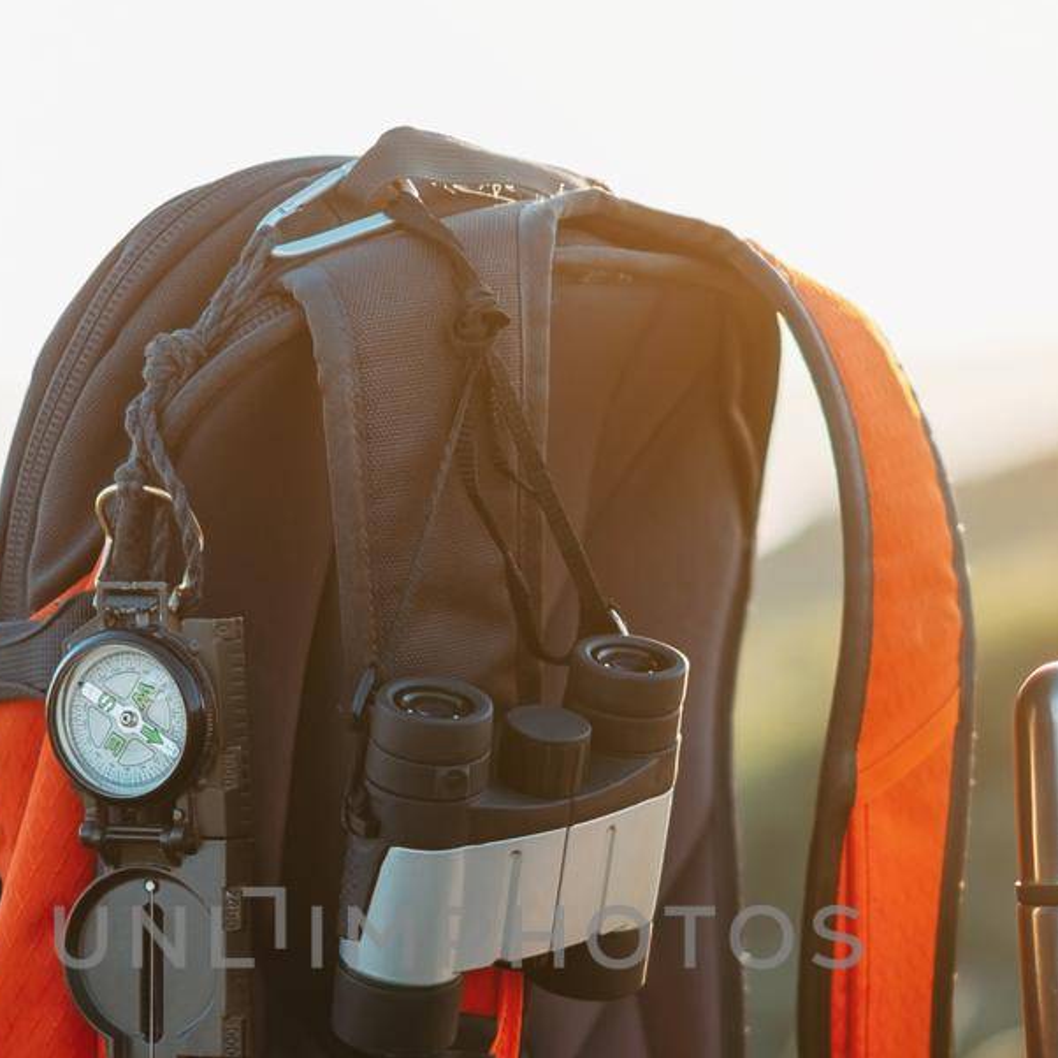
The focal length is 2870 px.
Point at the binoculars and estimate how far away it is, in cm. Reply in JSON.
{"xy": [503, 840], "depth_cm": 80.1}
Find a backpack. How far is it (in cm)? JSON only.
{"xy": [394, 951], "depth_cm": 79.1}
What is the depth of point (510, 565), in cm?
83.8
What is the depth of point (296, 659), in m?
0.848
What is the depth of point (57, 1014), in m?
0.840
